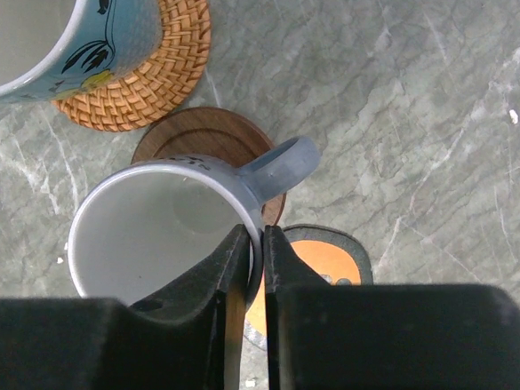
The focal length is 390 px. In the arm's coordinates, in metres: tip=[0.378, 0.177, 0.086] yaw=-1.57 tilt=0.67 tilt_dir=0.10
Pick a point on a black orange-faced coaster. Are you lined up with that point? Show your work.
Black orange-faced coaster: at (327, 249)
Spot straight below the gripper: (274, 190)
Error right in the picture ≈ 0.031 m
Error up in the picture ≈ -0.035 m
Picture right, in the arm's axes = (cos(yaw), sin(yaw)) = (cos(-1.57), sin(-1.57)) = (0.001, -1.000)
Picture up, in the arm's axes = (-sin(yaw), cos(yaw)) = (1.000, 0.001)
Move = error right × picture right + error up × picture up = 0.031 × (0.001, -1.000) + (-0.035) × (1.000, 0.001) = (-0.035, -0.031) m
Goal = tip + move = (0.378, 0.177) + (-0.035, -0.031) = (0.343, 0.146) m
Length of the move = √((-0.035)² + (-0.031)²) = 0.047 m
Lined up (within 0.02 m)? 0.047 ≥ 0.02, so no
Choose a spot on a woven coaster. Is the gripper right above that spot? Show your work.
Woven coaster: at (120, 107)
Spot straight below the gripper: (274, 190)
Error right in the picture ≈ -0.085 m
Error up in the picture ≈ 0.047 m
Picture right, in the arm's axes = (cos(yaw), sin(yaw)) = (cos(-1.57), sin(-1.57)) = (0.001, -1.000)
Picture up, in the arm's axes = (-sin(yaw), cos(yaw)) = (1.000, 0.001)
Move = error right × picture right + error up × picture up = -0.085 × (0.001, -1.000) + 0.047 × (1.000, 0.001) = (0.047, 0.085) m
Goal = tip + move = (0.378, 0.177) + (0.047, 0.085) = (0.425, 0.262) m
Length of the move = √(0.047² + 0.085²) = 0.097 m
Lined up (within 0.02 m)? 0.097 ≥ 0.02, so no
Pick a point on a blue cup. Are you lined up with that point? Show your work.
Blue cup: at (5, 37)
Spot straight below the gripper: (274, 190)
Error right in the picture ≈ -0.096 m
Error up in the picture ≈ 0.074 m
Picture right, in the arm's axes = (cos(yaw), sin(yaw)) = (cos(-1.57), sin(-1.57)) = (0.001, -1.000)
Picture up, in the arm's axes = (-sin(yaw), cos(yaw)) = (1.000, 0.001)
Move = error right × picture right + error up × picture up = -0.096 × (0.001, -1.000) + 0.074 × (1.000, 0.001) = (0.074, 0.096) m
Goal = tip + move = (0.378, 0.177) + (0.074, 0.096) = (0.452, 0.273) m
Length of the move = √(0.074² + 0.096²) = 0.121 m
Lined up (within 0.02 m)? 0.121 ≥ 0.02, so no
